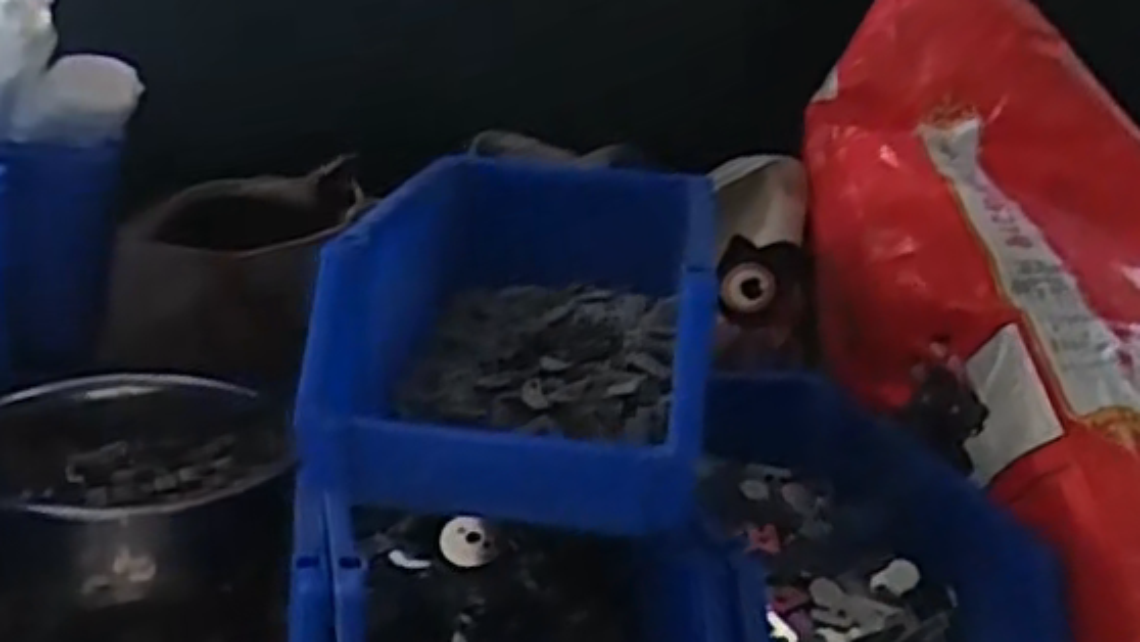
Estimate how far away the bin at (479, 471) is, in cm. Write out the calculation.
Opposite edges: (305, 347), (711, 347)
Actual span ≈ 24.1 cm
Span in the image = 711 - 305 = 406 px
Focal length ≈ 1160 px
Distance from the camera = focal length × actual span / span in the image = 1160 × 24.1 / 406 = 68.9 cm
